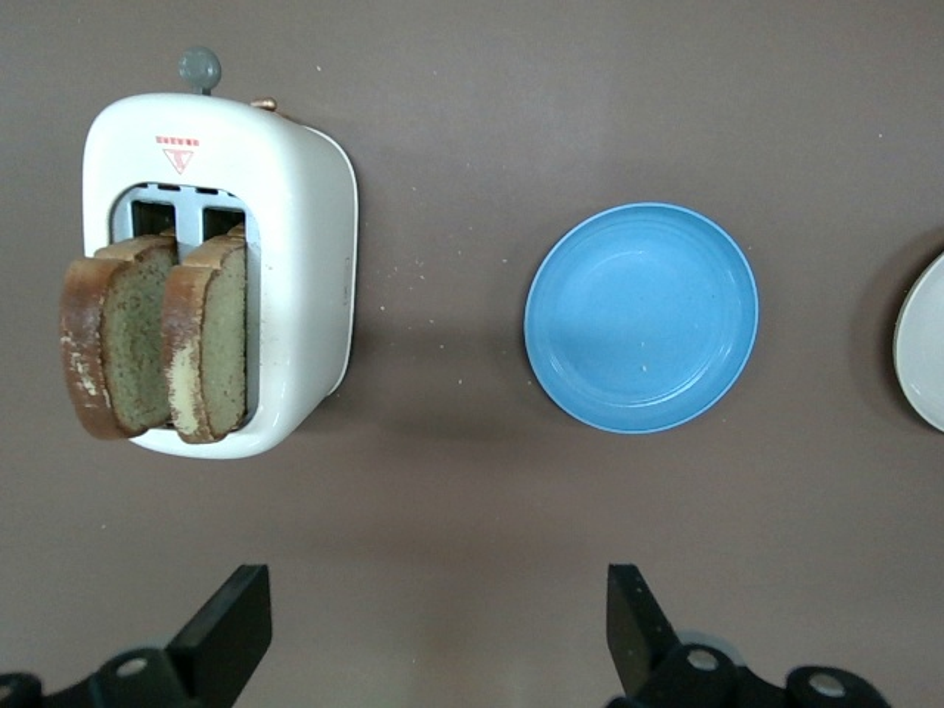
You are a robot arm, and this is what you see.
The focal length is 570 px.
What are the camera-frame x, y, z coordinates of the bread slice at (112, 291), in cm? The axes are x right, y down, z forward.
(-17.9, -3.4, 27.8)
